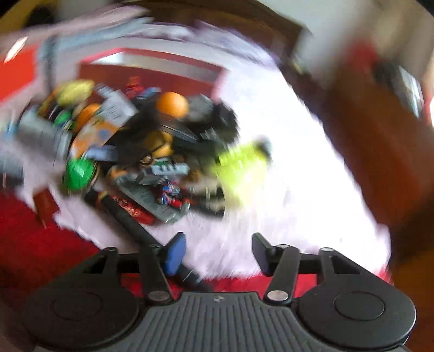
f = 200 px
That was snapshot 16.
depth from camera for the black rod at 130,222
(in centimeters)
17.5 cm

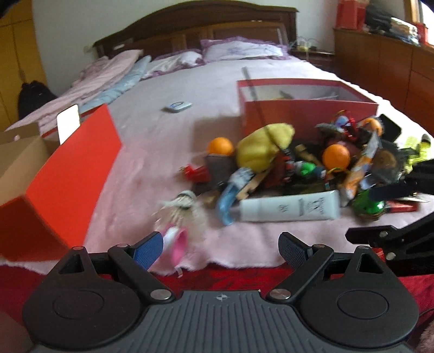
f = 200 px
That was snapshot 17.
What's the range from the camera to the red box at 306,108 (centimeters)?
30.2 cm

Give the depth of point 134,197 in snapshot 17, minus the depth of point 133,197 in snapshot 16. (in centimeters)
10.2 cm

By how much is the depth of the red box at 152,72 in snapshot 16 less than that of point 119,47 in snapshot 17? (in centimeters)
126.5 cm

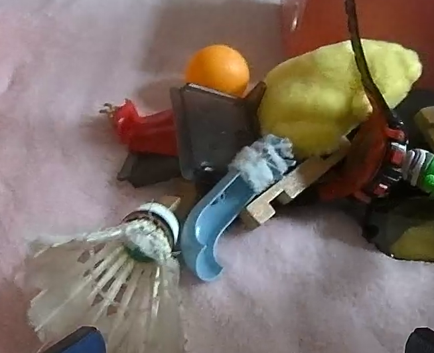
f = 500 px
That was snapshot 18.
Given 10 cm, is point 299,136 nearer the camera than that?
no

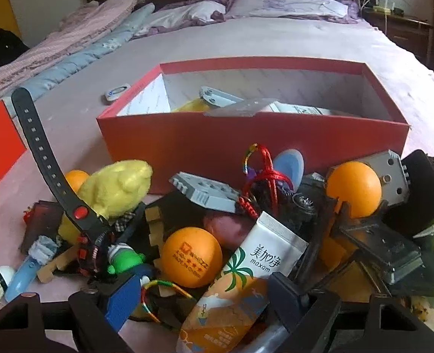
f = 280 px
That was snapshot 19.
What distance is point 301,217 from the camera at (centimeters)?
15.6 cm

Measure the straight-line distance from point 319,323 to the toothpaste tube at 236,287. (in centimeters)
7.9 cm

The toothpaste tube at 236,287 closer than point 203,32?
yes

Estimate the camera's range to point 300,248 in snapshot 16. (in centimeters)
22.2 cm

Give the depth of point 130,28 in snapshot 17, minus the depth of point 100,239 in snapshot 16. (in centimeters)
125.5 cm

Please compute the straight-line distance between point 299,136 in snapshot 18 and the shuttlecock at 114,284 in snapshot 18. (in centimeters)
12.5 cm

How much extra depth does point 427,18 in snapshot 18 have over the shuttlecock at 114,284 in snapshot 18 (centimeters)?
11.3 cm

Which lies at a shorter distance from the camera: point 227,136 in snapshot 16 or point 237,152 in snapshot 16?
point 237,152 in snapshot 16

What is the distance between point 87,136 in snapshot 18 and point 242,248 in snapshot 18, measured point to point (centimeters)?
12.0 cm

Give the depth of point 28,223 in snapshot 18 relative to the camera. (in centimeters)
23.7 cm

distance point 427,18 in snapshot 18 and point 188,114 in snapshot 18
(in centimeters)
16.5 cm

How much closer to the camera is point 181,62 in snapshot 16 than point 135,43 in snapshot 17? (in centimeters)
111.4 cm

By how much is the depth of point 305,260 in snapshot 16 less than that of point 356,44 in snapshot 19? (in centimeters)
68.4 cm

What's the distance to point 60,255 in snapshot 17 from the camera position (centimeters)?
20.5 cm

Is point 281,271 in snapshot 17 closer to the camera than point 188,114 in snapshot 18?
yes

